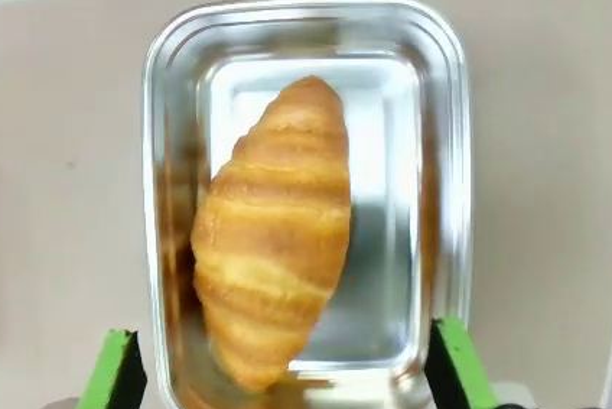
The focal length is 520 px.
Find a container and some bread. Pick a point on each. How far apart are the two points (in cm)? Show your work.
Container: pixel (168, 213), depth ≈ 21.5 cm
Bread: pixel (274, 231), depth ≈ 20.6 cm
Gap across the image ≈ 4.5 cm
Depth gap = 21.5 - 20.6 = 0.9 cm
Straight-line distance = sqrt(gap across the image^2 + depth gap^2) = sqrt(4.5^2 + 0.9^2) = 4.6 cm
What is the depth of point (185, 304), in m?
0.229
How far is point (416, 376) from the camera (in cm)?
23.5
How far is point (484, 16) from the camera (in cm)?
23.0
